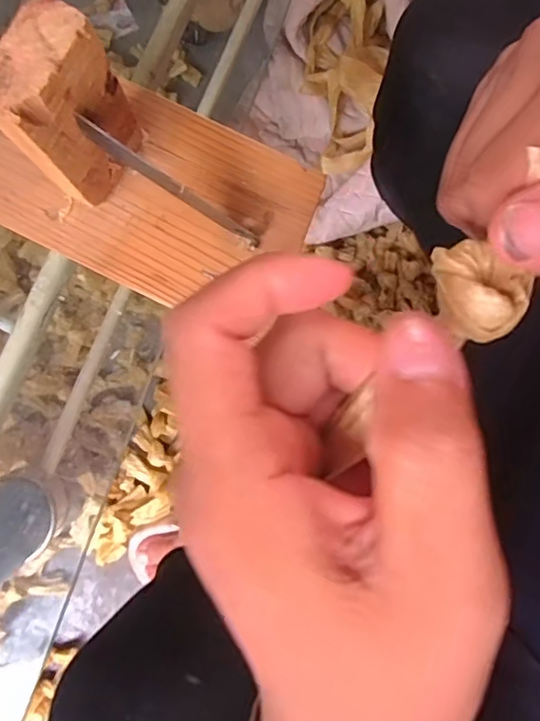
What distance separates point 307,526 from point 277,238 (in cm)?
15.7

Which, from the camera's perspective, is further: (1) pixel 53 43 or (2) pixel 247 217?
(2) pixel 247 217

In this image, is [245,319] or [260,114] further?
[260,114]

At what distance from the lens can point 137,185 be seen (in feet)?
0.85

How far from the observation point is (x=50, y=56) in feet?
0.54

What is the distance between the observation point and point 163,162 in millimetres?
259

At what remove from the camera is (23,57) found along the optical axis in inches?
6.45

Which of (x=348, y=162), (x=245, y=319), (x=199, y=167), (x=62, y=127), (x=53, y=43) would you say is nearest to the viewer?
(x=245, y=319)

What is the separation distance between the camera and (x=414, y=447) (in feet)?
0.39

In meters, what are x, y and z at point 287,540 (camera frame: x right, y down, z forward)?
(0.003, 0.035, 0.135)

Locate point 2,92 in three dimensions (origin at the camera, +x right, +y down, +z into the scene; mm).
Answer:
(-82, -82, 163)

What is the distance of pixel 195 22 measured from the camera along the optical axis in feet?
2.25

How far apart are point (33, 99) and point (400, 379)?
0.14 metres

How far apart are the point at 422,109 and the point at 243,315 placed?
269 millimetres

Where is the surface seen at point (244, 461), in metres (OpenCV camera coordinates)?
(-0.006, 0.020, 0.134)

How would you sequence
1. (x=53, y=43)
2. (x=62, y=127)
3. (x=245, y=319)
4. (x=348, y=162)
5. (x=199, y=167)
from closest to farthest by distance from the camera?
(x=245, y=319), (x=53, y=43), (x=62, y=127), (x=199, y=167), (x=348, y=162)

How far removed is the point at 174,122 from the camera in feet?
0.85

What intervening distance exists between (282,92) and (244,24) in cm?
11.7

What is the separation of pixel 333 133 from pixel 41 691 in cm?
71.4

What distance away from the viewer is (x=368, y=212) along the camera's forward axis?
0.65 m

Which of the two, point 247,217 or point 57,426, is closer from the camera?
point 247,217

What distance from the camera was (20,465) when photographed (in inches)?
25.77

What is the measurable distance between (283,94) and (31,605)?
0.68 m
